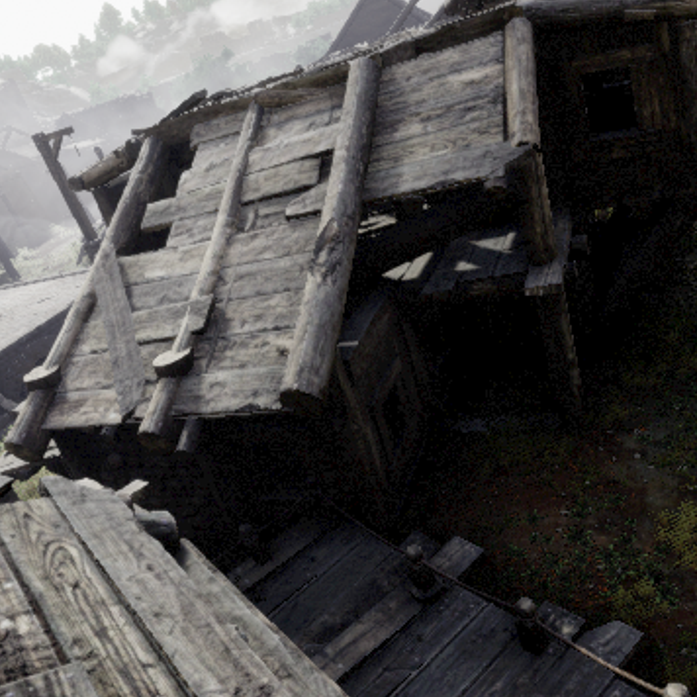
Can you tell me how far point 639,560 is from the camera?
7094 mm

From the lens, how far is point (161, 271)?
398 inches

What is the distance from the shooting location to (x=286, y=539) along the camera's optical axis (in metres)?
8.89

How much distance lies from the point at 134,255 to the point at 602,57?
7849 millimetres

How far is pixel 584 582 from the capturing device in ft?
23.3

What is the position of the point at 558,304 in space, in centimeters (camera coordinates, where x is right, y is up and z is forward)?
(307, 62, 898)

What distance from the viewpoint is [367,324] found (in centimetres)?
879

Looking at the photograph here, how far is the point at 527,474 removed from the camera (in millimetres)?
9087

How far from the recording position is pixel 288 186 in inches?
382

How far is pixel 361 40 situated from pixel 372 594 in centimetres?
4429

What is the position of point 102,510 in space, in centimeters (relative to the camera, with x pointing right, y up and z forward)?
(-160, -107, 415)

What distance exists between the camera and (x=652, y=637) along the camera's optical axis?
627cm

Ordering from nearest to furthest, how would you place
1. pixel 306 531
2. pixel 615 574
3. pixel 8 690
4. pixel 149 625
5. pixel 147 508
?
pixel 8 690 → pixel 149 625 → pixel 615 574 → pixel 306 531 → pixel 147 508

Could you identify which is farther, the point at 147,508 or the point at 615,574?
the point at 147,508

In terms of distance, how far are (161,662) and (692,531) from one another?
6.42 meters

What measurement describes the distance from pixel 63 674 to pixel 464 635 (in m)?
4.96

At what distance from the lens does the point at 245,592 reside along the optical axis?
325 inches

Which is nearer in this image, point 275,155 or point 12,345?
point 275,155

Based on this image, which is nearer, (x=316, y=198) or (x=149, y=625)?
(x=149, y=625)

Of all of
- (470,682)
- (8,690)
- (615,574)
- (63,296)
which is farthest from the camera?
(63,296)

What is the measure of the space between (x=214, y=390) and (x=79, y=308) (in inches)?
144

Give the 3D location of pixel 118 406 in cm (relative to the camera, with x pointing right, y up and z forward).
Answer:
(-314, -82, 881)

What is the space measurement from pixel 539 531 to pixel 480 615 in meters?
1.75
